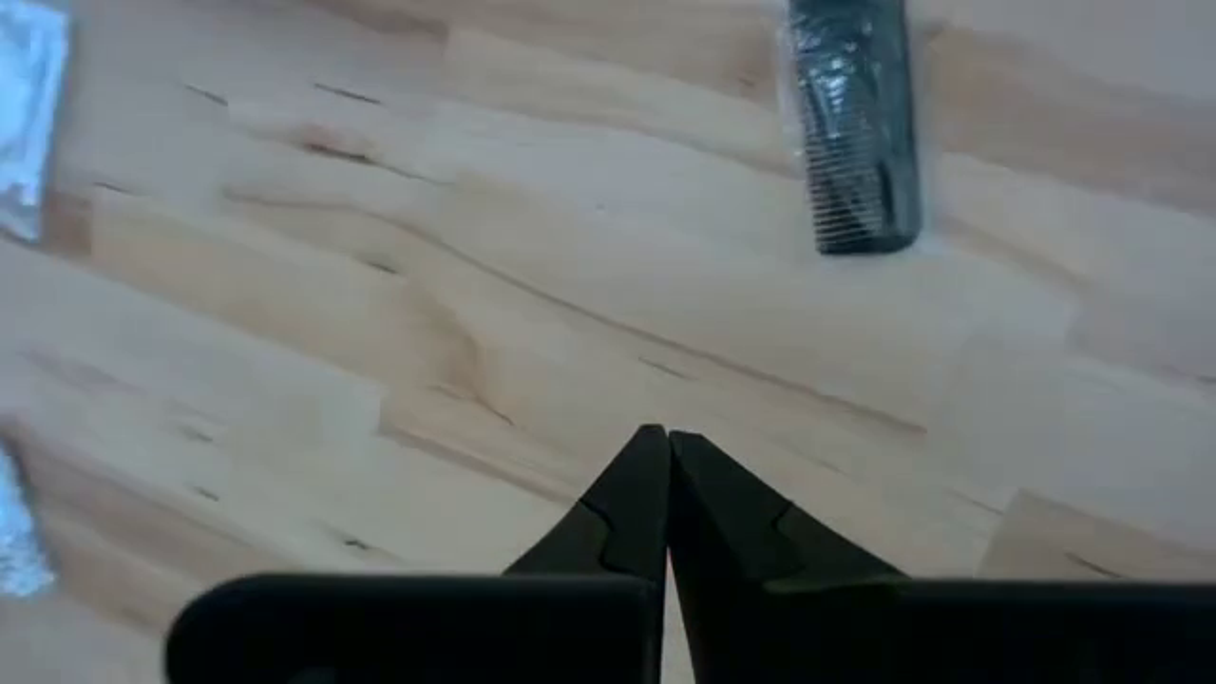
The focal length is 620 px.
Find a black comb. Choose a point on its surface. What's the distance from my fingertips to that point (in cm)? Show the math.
Where the fingertips would meet: at (668, 450), depth: about 10.9 cm
Black comb: at (854, 126), depth: about 17.6 cm
Ahead = object depth - fingertip depth = 17.6 - 10.9 = 6.7 cm
Right of the fingertips: about 6.0 cm
Down from the fingertips: about -8.1 cm
Distance = sqrt(ahead^2 + right^2 + down^2) = sqrt(6.7^2 + 6.0^2 + (-8.1)^2) = 12.1 cm
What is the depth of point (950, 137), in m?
0.170
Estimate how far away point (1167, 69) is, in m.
0.155
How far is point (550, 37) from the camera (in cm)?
19.4
